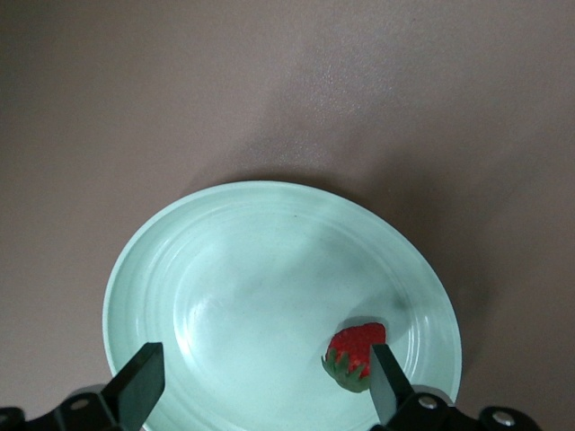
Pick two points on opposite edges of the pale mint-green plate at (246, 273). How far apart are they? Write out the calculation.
Actual size ≈ 18.6 cm
Opposite edges: (104, 306), (450, 306)
Size in the image = 450 − 104 = 346 px
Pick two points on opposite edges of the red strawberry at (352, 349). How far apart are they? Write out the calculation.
Actual size ≈ 3.4 cm
Opposite edges: (340, 385), (362, 325)
Size in the image = √((362 − 340)² + (385 − 325)²) = 64 px
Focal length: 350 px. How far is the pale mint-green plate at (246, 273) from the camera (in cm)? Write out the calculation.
Depth = focal length × actual size ÷ size in the image = 350 × 18.6 ÷ 346 = 18.8 cm
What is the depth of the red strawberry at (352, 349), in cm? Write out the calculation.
Depth = focal length × actual size ÷ size in the image = 350 × 3.4 ÷ 64 = 18.6 cm
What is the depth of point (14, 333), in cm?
24.7
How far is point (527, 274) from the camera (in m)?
0.18
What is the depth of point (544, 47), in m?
0.16
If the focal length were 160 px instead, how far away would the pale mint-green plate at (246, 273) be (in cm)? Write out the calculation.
Depth = focal length × actual size ÷ size in the image = 160 × 18.6 ÷ 346 = 8.6 cm
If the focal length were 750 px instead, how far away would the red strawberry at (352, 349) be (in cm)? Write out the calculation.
Depth = focal length × actual size ÷ size in the image = 750 × 3.4 ÷ 64 = 39.8 cm
